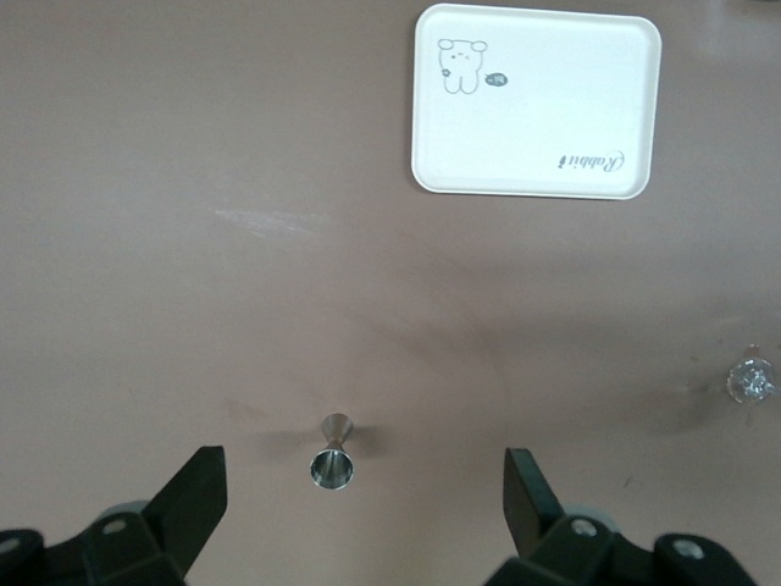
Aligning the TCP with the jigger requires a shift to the left.
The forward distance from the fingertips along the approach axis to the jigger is 35.5 cm.
